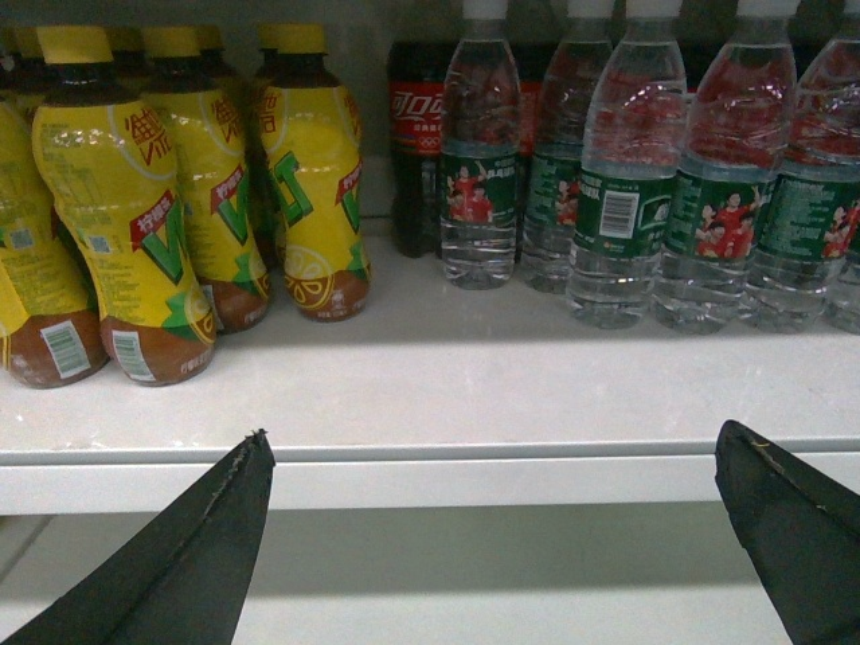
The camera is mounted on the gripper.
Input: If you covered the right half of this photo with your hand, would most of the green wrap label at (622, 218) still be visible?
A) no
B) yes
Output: A
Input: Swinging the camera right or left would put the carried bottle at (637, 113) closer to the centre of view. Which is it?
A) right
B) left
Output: A
